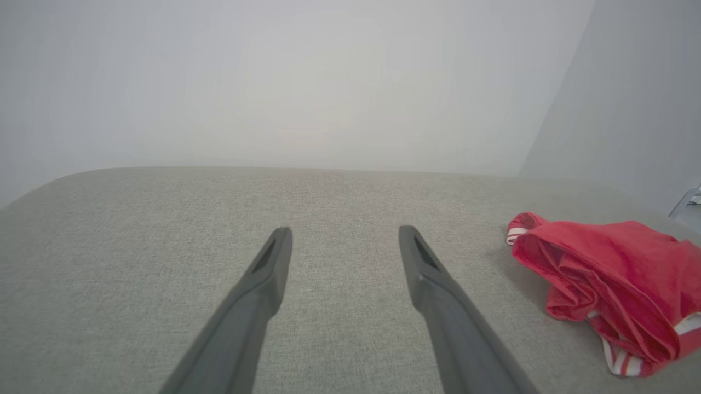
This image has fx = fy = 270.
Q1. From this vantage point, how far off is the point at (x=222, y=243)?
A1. That's 26.8 centimeters.

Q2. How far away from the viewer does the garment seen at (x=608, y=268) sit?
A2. Approximately 20.7 centimeters.

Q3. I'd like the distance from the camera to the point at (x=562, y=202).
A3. Estimated at 43.0 centimeters.

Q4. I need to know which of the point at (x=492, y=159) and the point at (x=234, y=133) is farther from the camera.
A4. I'd go with the point at (x=492, y=159).

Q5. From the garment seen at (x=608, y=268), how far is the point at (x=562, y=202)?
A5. roughly 26.4 centimeters

